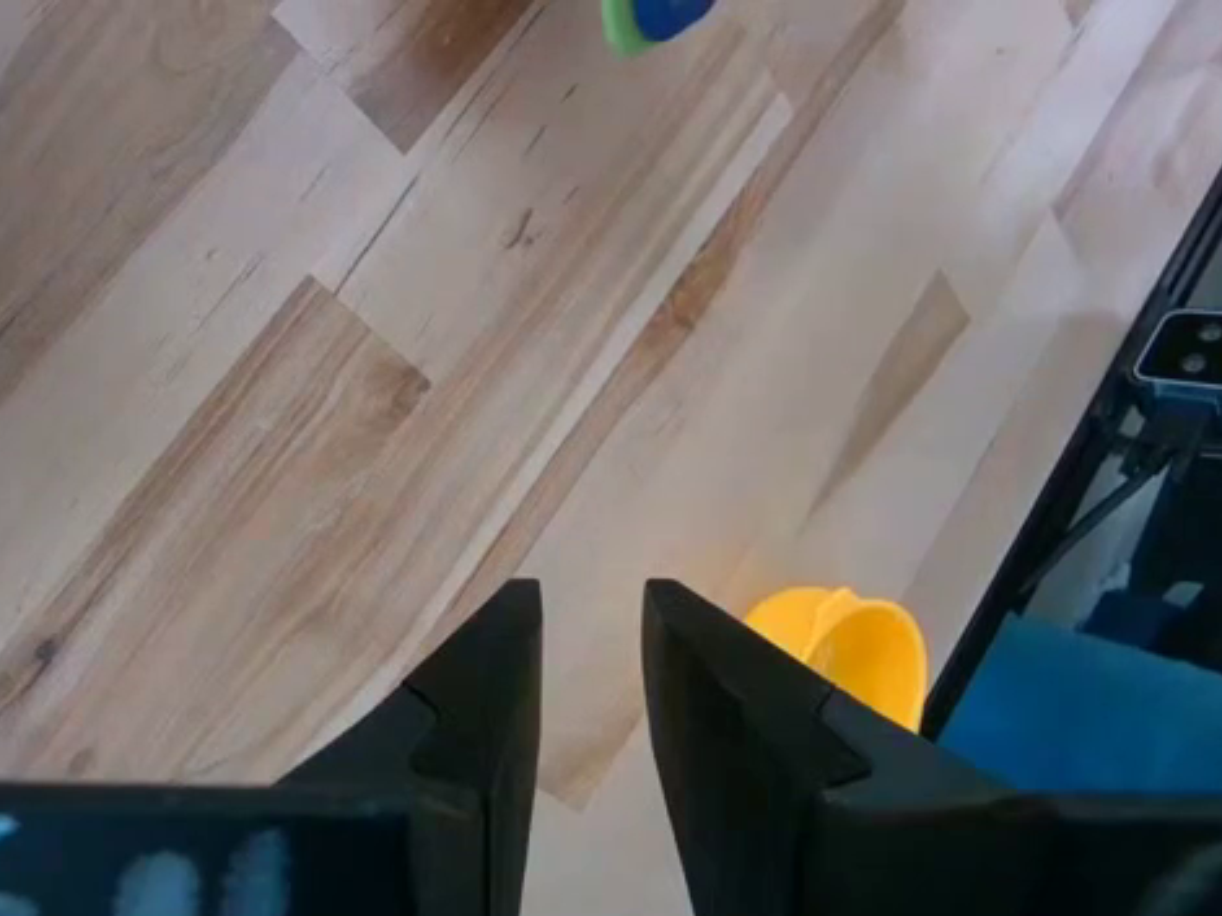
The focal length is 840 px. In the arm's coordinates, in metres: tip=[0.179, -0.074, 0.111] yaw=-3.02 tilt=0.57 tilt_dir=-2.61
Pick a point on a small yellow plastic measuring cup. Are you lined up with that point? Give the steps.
Small yellow plastic measuring cup: pixel (844, 634)
Spot straight below the gripper: (316, 494)
Gap right in the picture ≈ 0.176 m
Gap up in the picture ≈ -0.061 m
Picture right, in the arm's axes = (cos(yaw), sin(yaw)) = (cos(-3.02), sin(-3.02)) = (-0.993, -0.121)
Picture up, in the arm's axes = (-sin(yaw), cos(yaw)) = (0.121, -0.993)
Move = gap right × picture right + gap up × picture up = 0.176 × (-0.993, -0.121) + (-0.061) × (0.121, -0.993) = (-0.182, 0.039) m
Target = tip + move = (0.179, -0.074) + (-0.182, 0.039) = (-0.003, -0.035) m
Distance to move = √((-0.182)² + 0.039²) = 0.186 m
Lined up (within 0.02 m)? 0.186 ≥ 0.02, so no
